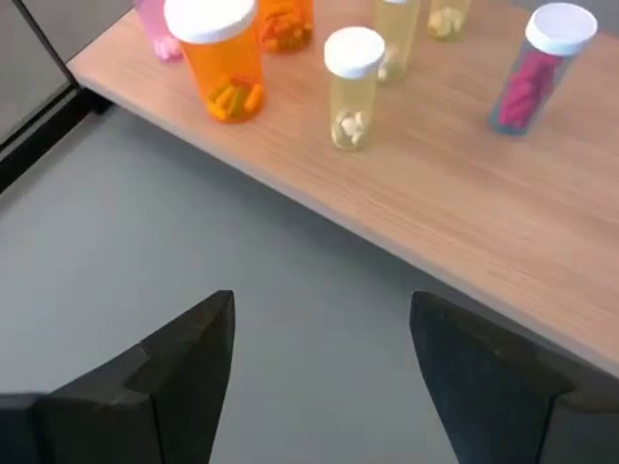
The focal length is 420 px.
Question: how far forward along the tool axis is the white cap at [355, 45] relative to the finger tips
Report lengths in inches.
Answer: 4.1 in in the pointing direction.

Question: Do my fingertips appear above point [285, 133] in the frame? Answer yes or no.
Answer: No.

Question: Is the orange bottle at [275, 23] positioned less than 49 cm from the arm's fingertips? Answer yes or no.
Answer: yes

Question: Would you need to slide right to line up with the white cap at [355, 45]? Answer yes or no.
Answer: yes

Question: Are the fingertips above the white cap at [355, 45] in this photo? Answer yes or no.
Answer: No.

